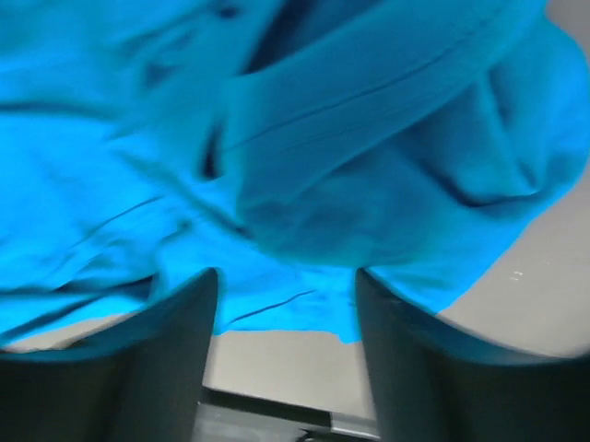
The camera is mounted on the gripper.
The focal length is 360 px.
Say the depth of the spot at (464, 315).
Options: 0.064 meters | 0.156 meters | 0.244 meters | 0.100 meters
0.244 meters
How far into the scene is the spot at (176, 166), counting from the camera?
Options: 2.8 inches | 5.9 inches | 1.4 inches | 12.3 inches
5.9 inches
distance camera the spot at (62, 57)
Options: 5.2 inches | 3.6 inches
5.2 inches
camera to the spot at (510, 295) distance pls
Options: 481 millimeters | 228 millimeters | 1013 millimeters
228 millimeters
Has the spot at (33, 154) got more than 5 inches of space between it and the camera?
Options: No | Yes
Yes
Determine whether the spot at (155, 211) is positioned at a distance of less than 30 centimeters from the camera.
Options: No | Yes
Yes
